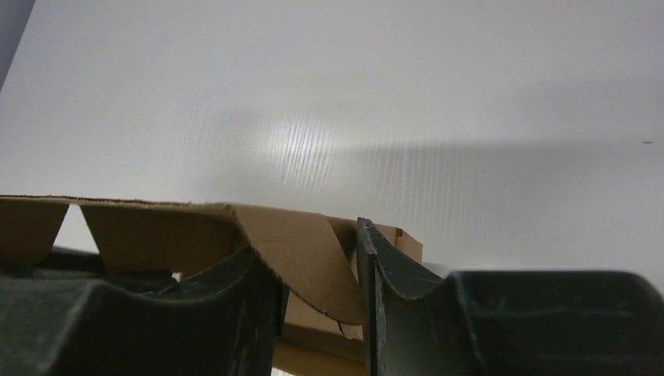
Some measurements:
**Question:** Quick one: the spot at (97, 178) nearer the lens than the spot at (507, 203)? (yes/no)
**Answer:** No.

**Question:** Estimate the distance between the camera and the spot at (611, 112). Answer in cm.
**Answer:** Its depth is about 25.6cm.

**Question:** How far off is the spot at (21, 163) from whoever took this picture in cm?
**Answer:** 43.2cm or so.

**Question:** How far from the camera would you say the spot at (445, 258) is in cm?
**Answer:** Estimated at 26.5cm.

